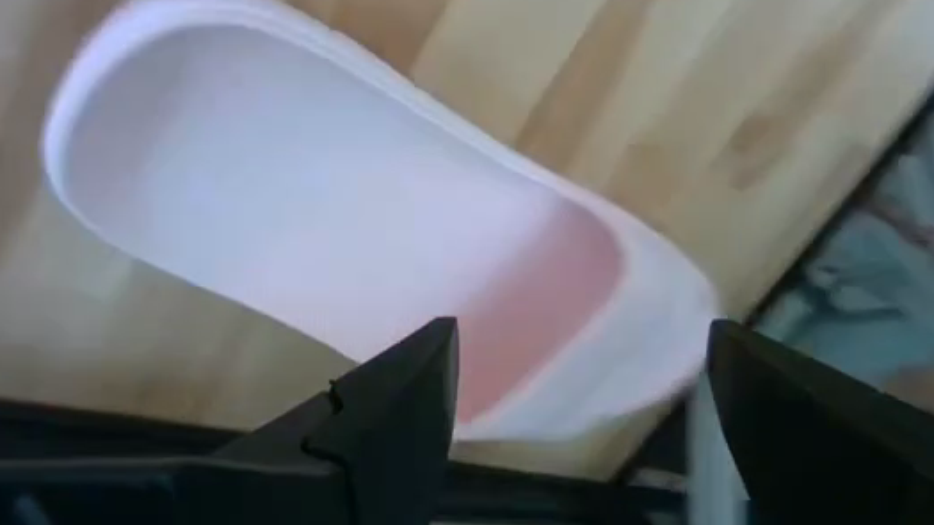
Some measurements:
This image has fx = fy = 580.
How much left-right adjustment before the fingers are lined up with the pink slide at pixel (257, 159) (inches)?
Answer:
Something like 4.0 in to the left.
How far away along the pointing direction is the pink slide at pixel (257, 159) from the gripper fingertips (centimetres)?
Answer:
The pink slide at pixel (257, 159): 9.0 cm.
